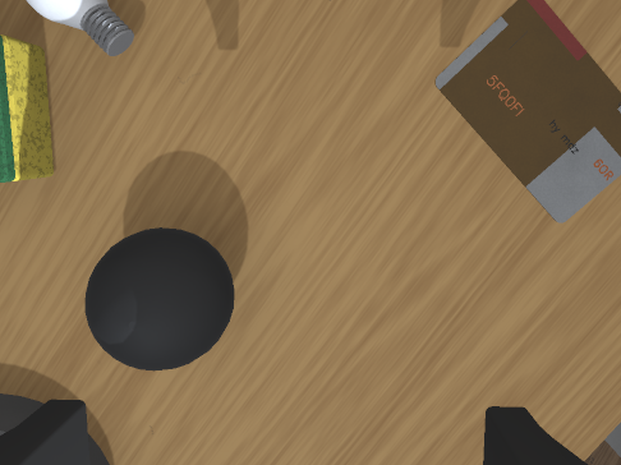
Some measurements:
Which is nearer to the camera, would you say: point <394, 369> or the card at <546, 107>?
The card at <546, 107>.

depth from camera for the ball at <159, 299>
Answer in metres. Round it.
0.16m.

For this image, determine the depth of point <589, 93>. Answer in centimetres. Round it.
19cm.

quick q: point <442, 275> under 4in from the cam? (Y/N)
N.

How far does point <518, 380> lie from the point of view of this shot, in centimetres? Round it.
22cm.

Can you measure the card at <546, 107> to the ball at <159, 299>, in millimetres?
174mm.

